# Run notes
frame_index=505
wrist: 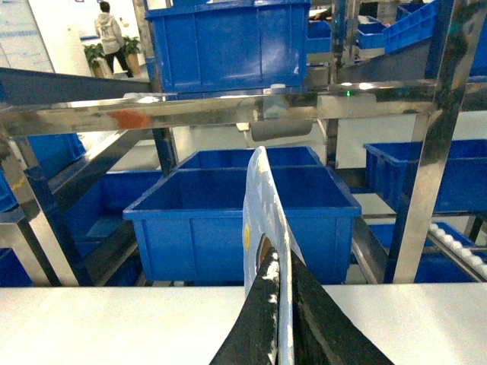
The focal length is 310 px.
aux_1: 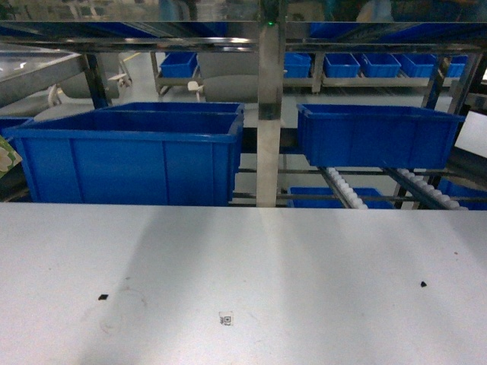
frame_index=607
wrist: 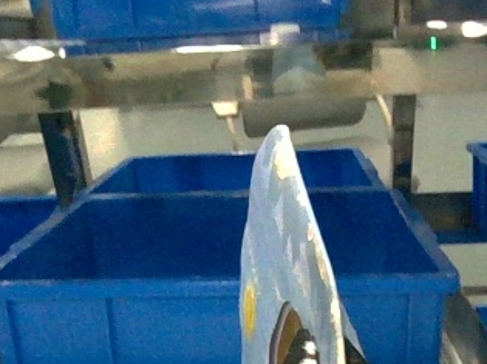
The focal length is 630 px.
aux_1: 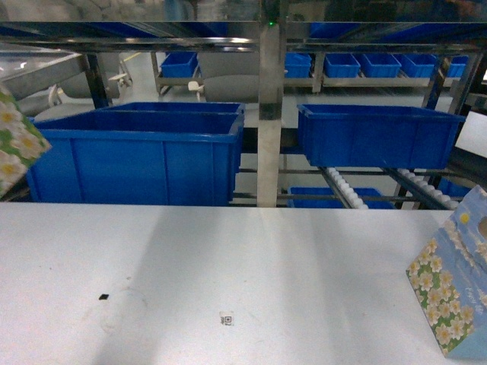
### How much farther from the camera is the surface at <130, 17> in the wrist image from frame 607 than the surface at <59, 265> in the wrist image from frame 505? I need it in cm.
10.7

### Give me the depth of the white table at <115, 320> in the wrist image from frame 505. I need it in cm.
52.8

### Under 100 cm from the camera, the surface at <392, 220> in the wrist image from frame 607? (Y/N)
Y

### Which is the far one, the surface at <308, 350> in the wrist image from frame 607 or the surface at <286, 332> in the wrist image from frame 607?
surface at <286, 332> in the wrist image from frame 607

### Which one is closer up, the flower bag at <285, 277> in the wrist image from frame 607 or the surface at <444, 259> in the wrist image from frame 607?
flower bag at <285, 277> in the wrist image from frame 607

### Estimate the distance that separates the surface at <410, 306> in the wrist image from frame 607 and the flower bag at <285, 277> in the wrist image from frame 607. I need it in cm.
47.1

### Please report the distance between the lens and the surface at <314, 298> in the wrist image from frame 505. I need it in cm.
7.3

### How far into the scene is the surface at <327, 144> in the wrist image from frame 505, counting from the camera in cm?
110.6

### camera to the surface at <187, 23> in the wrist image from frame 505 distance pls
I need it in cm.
63.9

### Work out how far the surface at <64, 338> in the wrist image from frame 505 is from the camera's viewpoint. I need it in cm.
50.4

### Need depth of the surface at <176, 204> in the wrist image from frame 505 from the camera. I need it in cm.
88.8

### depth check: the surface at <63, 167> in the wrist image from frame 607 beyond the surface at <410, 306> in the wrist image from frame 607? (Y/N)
Y

